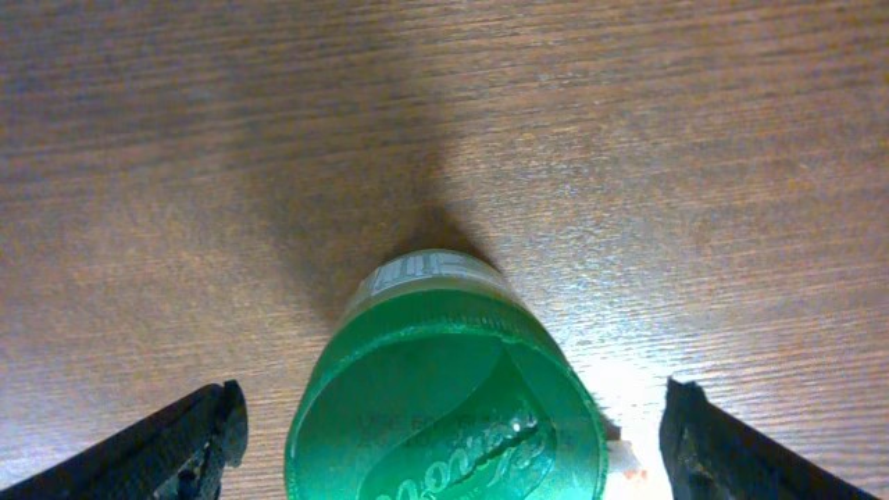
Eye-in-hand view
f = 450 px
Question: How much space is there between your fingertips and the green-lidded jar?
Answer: Approximately 1.0 cm.

